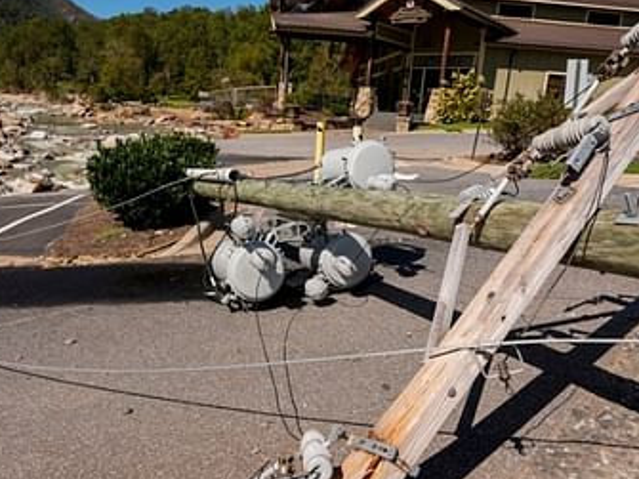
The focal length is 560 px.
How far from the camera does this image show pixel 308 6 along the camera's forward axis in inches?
1462

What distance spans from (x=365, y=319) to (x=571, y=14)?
34.4 meters

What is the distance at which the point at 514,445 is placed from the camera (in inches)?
170

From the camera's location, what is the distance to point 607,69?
4897 millimetres

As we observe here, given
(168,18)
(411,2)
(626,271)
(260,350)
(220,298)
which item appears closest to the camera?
(626,271)

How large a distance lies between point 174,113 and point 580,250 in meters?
35.1

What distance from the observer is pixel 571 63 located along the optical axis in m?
5.84

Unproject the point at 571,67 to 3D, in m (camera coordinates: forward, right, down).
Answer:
(6.01, 2.56, -1.76)

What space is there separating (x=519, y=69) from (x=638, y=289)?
25359 millimetres

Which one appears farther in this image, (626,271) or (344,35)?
(344,35)

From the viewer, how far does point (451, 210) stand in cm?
488

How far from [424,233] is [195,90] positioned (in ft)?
154

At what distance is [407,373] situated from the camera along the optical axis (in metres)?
5.42

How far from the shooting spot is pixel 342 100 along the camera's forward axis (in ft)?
106

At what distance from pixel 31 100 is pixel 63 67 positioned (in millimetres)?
8830

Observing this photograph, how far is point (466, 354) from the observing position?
326 cm

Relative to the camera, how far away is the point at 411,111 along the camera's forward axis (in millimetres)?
29657

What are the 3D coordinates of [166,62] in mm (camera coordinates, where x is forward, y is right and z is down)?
(55655, -15492, -17840)

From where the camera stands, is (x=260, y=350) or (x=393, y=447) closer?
(x=393, y=447)

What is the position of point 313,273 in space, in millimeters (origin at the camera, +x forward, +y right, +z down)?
(7588, -97, 471)

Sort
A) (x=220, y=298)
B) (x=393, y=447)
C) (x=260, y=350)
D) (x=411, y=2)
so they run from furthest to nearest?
(x=411, y=2), (x=220, y=298), (x=260, y=350), (x=393, y=447)

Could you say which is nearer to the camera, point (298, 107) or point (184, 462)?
point (184, 462)

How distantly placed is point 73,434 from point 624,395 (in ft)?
15.3
